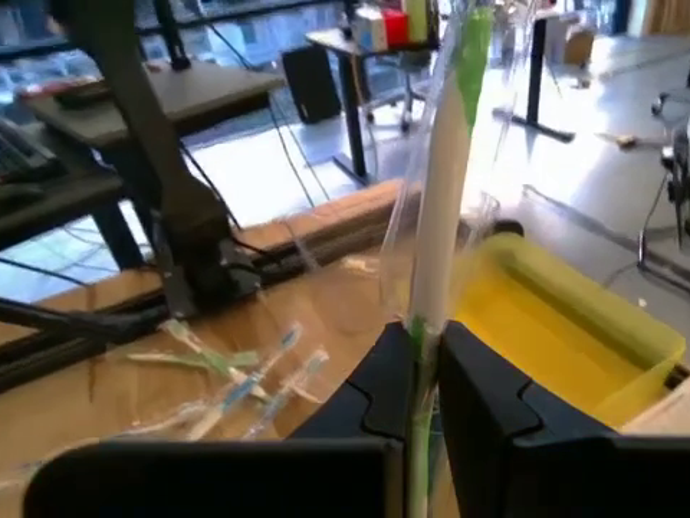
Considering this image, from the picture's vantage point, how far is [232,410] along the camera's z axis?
51.1cm

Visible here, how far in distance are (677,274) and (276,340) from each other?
1.84m

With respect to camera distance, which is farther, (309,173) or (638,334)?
(309,173)

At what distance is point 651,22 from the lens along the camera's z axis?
4.32m

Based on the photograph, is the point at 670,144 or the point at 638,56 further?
the point at 638,56

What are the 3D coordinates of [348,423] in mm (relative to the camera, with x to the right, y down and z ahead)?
(1, 22, 61)

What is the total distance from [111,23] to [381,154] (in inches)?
109.15

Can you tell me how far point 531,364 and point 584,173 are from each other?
2.49 meters

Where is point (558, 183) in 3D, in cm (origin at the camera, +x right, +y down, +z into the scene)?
(121.8, -43.1, 255.1)

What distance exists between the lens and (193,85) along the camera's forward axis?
115.8 cm

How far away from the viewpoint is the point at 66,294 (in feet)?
2.46

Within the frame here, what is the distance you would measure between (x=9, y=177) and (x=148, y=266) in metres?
0.40

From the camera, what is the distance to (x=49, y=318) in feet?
1.91

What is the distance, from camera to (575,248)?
6.695ft

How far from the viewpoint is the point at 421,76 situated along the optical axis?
3.71 m

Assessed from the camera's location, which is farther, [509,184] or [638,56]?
[638,56]

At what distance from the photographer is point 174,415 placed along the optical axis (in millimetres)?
516

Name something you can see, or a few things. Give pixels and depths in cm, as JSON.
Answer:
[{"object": "single toothbrush", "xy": [443, 173], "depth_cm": 9.3}]
